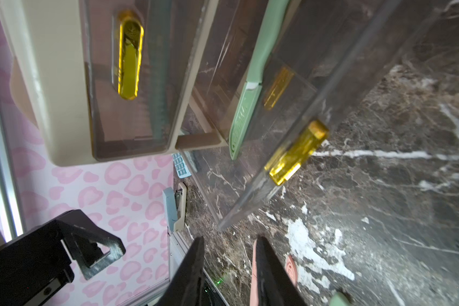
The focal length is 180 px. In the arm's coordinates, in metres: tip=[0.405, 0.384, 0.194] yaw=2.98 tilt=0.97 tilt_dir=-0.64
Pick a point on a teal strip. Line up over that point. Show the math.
Teal strip: at (158, 66)
Going straight down, the gripper lands at: (355, 186)
Gap right in the image ≈ -0.066 m
Gap up in the image ≈ 0.100 m
Image right, in the arm's axes = (cos(yaw), sin(yaw)) = (cos(2.98), sin(2.98)) = (-0.987, 0.161)
Image up, in the arm's axes = (-sin(yaw), cos(yaw)) = (-0.161, -0.987)
Move = gap right * image right + gap up * image up = -0.066 * (-0.987, 0.161) + 0.100 * (-0.161, -0.987) = (0.049, -0.109) m
Goal = tip + move = (0.405, 0.384) + (0.049, -0.109) = (0.454, 0.275) m
Length of the move = sqrt(0.049^2 + (-0.109)^2) = 0.120 m
Already lined up (within 0.02 m)? 0.120 >= 0.02, so no
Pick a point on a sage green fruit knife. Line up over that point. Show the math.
Sage green fruit knife: at (254, 66)
Going straight down, the gripper lands at: (355, 186)
Gap right in the image ≈ -0.056 m
Gap up in the image ≈ 0.114 m
Image right, in the arm's axes = (cos(yaw), sin(yaw)) = (cos(2.98), sin(2.98)) = (-0.987, 0.161)
Image up, in the arm's axes = (-sin(yaw), cos(yaw)) = (-0.161, -0.987)
Move = gap right * image right + gap up * image up = -0.056 * (-0.987, 0.161) + 0.114 * (-0.161, -0.987) = (0.037, -0.122) m
Goal = tip + move = (0.405, 0.384) + (0.037, -0.122) = (0.442, 0.262) m
Length of the move = sqrt(0.037^2 + (-0.122)^2) = 0.127 m
Already lined up (within 0.02 m)? 0.127 >= 0.02, so no
